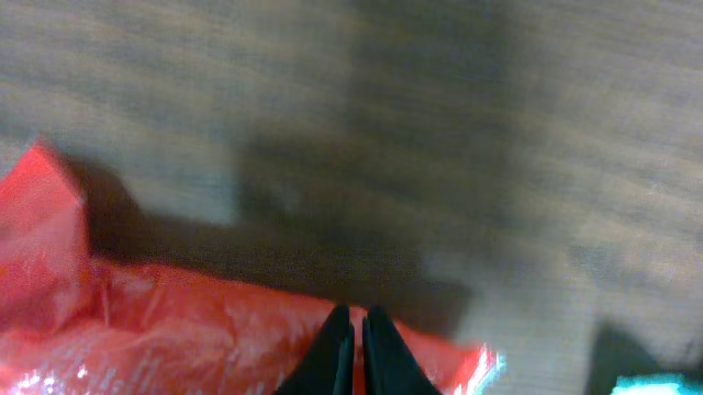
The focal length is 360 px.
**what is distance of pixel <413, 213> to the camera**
107 millimetres

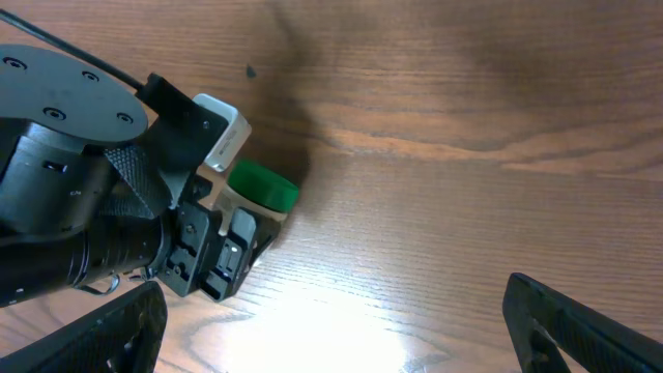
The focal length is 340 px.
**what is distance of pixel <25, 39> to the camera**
442 millimetres

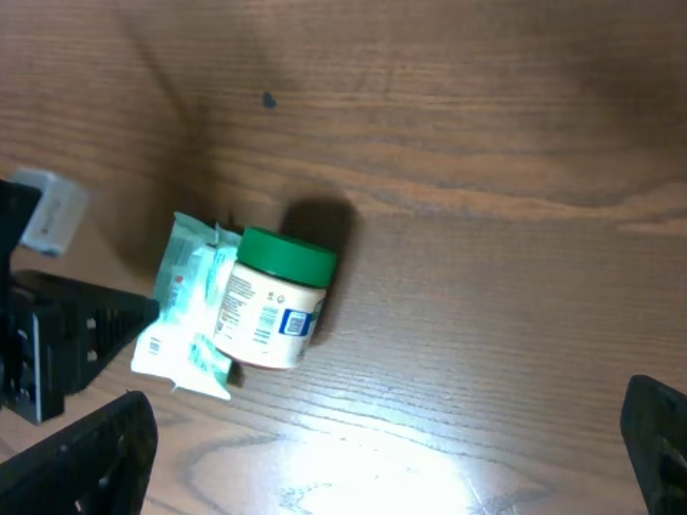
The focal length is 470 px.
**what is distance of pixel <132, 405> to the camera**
92 millimetres

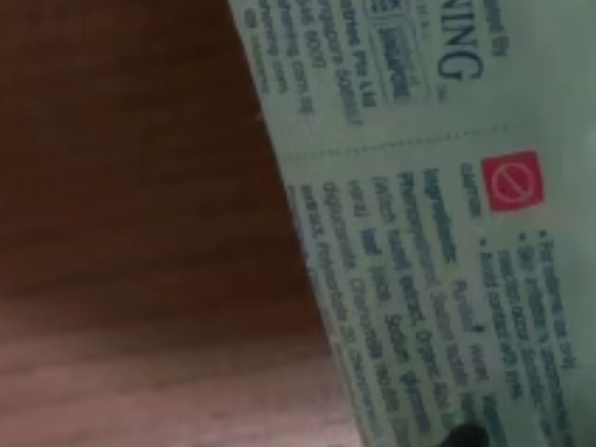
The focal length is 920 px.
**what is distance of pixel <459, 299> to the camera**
91 millimetres

